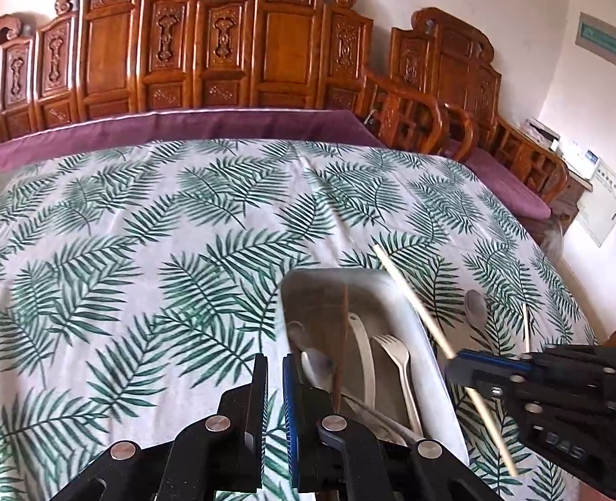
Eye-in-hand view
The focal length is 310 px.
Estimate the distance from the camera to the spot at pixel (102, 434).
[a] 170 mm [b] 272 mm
[a] 170 mm

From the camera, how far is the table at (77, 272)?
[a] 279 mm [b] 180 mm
[a] 279 mm

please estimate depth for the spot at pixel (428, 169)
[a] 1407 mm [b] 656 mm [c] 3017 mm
[b] 656 mm

